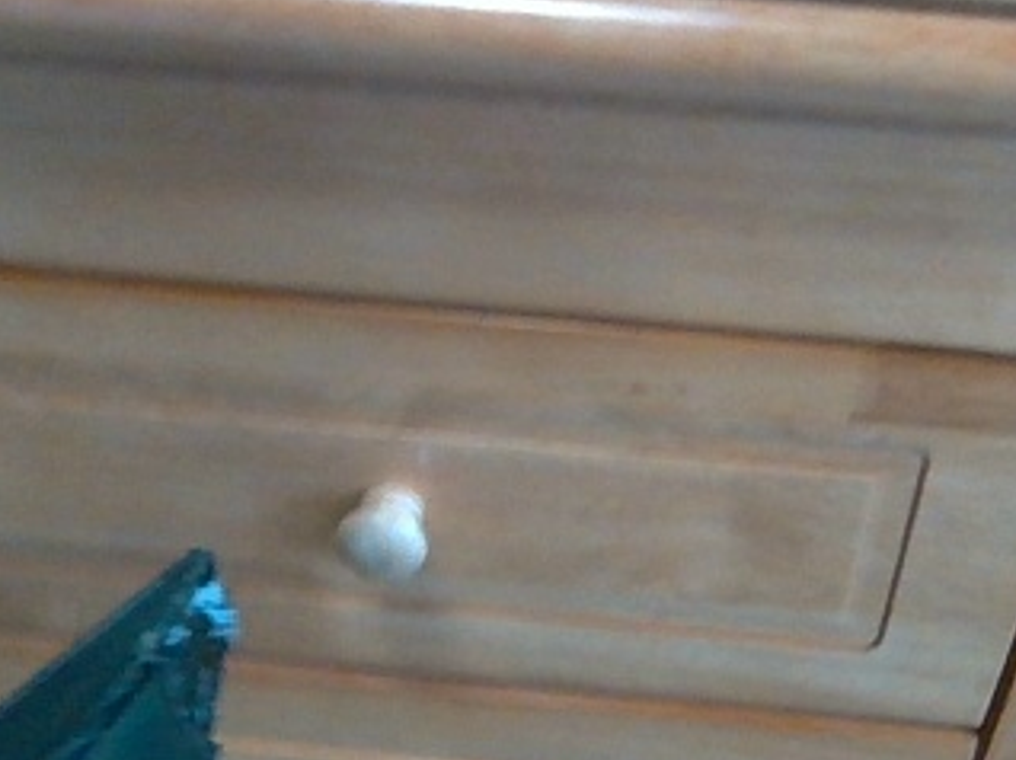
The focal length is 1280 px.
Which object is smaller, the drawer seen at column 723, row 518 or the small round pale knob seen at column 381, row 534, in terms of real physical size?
The small round pale knob

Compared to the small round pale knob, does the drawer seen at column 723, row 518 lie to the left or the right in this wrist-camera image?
Right

